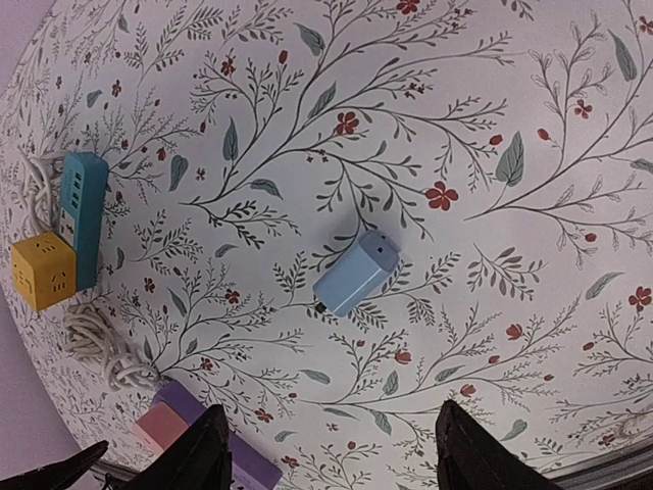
Which is nearer to bumping into the bottom border of the picture: the blue charger plug at 370,260 or the pink plug block at 159,428? the pink plug block
If the image is given a quarter turn counterclockwise, would the pink plug block at 159,428 end up above or below the blue charger plug at 370,260? below
Is the pink plug block at 159,428 less or more of a hazard to an arm working on the right side of the view than to one on the left? less
As the camera sees it, on which side, left or right, is the purple power strip at 255,474 free to be touched without a sideways swipe also catching the blue charger plug at 370,260? left
With a depth crop keeping only points farther than some threshold, which of the blue charger plug at 370,260 or the purple power strip at 255,474 could be kept while the other is removed? the purple power strip
